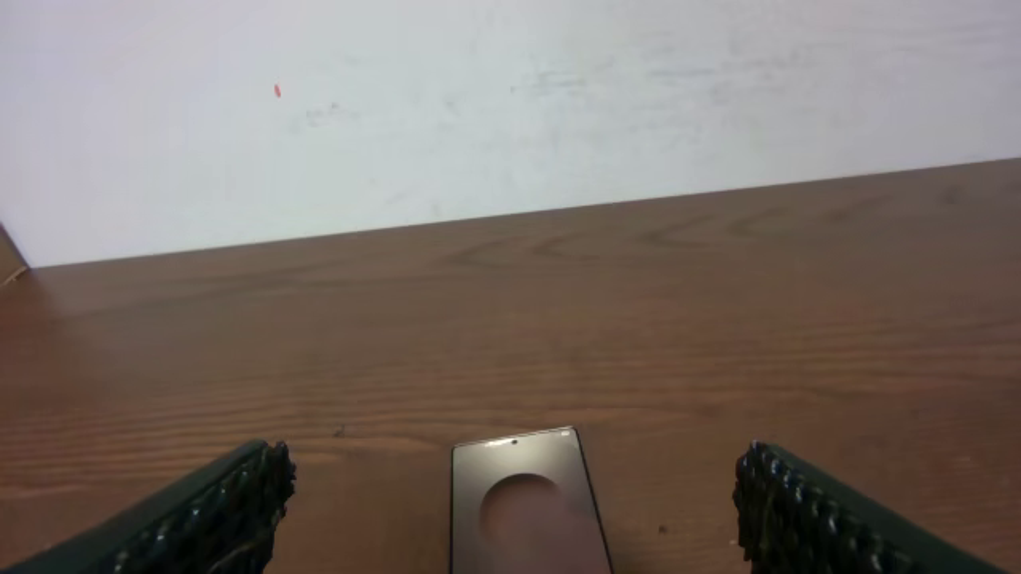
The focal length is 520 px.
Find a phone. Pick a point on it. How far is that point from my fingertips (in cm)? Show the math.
Where the fingertips would meet: at (509, 470), depth ≈ 9.5 cm
Phone: at (527, 526), depth ≈ 26.7 cm
Forward = object depth - fingertip depth = 26.7 - 9.5 = 17.2 cm
Right of the fingertips ≈ 0.7 cm
Down from the fingertips ≈ 9.0 cm
Distance = sqrt(forward^2 + right^2 + down^2) = sqrt(17.2^2 + 0.7^2 + 9.0^2) = 19.4 cm
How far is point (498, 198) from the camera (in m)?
0.607
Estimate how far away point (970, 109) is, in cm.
60.8
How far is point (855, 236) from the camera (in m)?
0.499
